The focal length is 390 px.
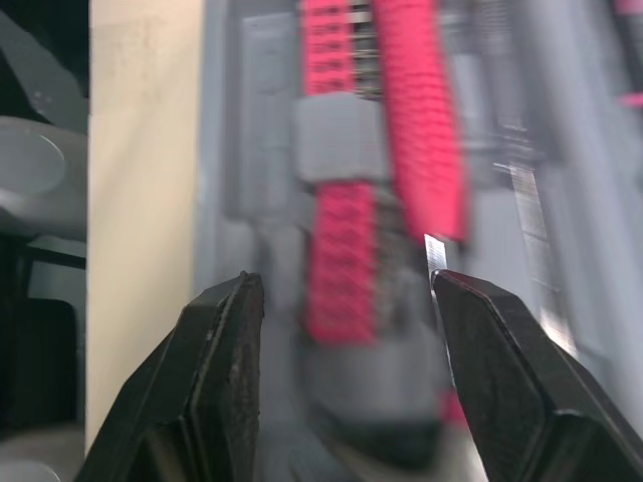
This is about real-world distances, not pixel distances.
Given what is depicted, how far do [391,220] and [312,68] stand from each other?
0.198 ft

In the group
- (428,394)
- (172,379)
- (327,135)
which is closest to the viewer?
(172,379)

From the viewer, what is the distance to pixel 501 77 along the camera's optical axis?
0.438 ft

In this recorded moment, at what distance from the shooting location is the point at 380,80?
5.31 inches

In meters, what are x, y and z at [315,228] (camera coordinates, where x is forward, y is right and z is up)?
(0.124, -0.002, 0.004)

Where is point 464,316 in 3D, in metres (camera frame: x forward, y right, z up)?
(0.094, 0.034, -0.018)

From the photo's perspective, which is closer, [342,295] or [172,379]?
[172,379]

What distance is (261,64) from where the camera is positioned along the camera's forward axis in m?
0.152

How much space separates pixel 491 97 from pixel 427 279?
67 millimetres

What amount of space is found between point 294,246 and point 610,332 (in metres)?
0.091

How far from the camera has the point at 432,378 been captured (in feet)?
0.353

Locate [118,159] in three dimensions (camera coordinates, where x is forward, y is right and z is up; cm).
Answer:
(15.7, -8.2, 3.3)

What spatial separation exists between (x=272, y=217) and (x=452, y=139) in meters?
0.062

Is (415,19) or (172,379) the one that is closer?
(172,379)

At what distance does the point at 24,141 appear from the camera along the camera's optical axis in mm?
292

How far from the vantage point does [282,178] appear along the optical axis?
13.5cm

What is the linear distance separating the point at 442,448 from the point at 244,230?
8.5 cm

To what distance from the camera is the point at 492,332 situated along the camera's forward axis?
7.1cm

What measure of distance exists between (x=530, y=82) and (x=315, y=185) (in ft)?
0.259

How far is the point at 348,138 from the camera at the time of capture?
12.6 cm

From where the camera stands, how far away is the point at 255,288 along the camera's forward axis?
105mm

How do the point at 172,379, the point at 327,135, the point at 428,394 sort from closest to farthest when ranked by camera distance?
the point at 172,379
the point at 428,394
the point at 327,135

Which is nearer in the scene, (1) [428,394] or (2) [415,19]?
(1) [428,394]
